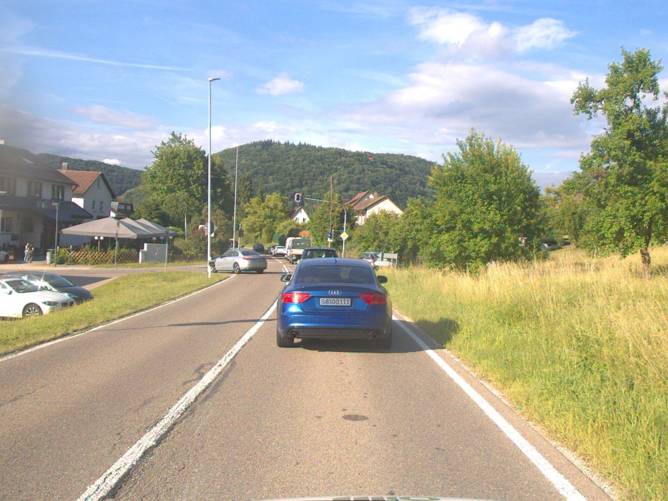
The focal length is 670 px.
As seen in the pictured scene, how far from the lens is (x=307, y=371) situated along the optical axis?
28.0ft

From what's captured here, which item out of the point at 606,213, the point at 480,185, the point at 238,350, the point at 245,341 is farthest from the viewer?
the point at 480,185

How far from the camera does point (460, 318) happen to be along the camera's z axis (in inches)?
529

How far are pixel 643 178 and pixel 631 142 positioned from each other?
6.49 feet

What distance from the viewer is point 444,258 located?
99.6ft

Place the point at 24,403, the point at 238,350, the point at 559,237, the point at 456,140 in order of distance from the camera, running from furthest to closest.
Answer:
the point at 559,237, the point at 456,140, the point at 238,350, the point at 24,403

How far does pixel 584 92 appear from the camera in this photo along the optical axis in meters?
24.7

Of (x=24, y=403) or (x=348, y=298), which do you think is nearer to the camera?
(x=24, y=403)

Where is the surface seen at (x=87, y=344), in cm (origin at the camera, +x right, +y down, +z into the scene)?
(-390, 141, 1077)

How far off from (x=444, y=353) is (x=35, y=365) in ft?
18.7

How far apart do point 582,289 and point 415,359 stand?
862 cm

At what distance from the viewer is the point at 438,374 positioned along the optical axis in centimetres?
831

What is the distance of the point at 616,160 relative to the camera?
26359mm

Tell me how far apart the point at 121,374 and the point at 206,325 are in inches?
215

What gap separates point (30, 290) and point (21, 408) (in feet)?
66.5

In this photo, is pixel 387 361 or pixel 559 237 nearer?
pixel 387 361

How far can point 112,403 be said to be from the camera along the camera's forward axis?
22.0ft

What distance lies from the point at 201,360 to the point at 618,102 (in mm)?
20758

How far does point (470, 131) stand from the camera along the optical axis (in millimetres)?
31132

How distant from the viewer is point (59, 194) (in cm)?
6918

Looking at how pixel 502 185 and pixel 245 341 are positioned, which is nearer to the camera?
pixel 245 341

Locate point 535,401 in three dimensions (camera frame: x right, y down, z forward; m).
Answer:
(1.97, 1.41, 6.55)

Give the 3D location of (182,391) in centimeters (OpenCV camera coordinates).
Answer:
(-161, 143, 721)
